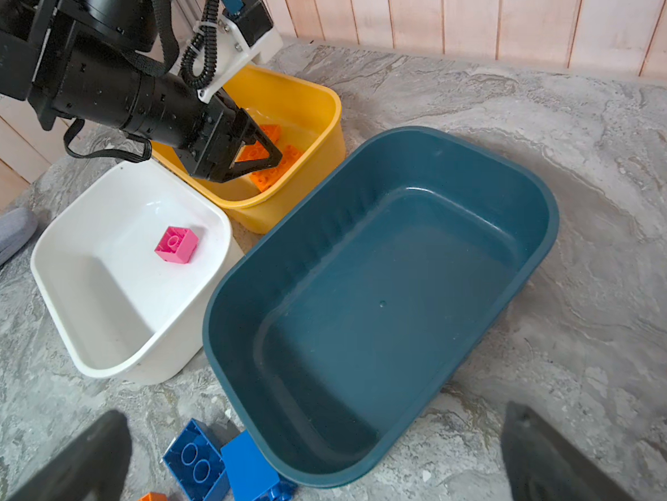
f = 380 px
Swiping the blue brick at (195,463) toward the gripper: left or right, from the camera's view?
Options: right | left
right

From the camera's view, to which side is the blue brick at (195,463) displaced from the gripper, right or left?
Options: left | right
left

